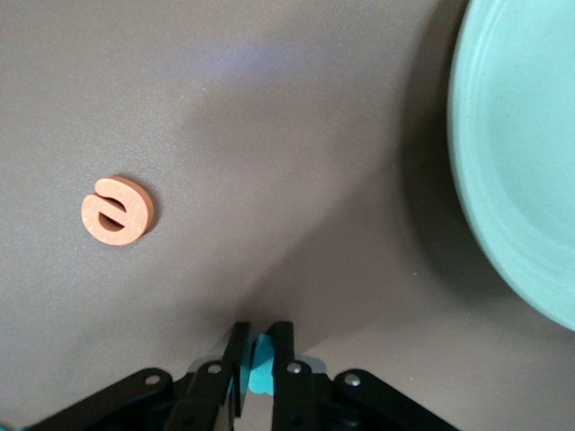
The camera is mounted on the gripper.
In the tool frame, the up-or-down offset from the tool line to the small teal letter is 0.3 centimeters down.
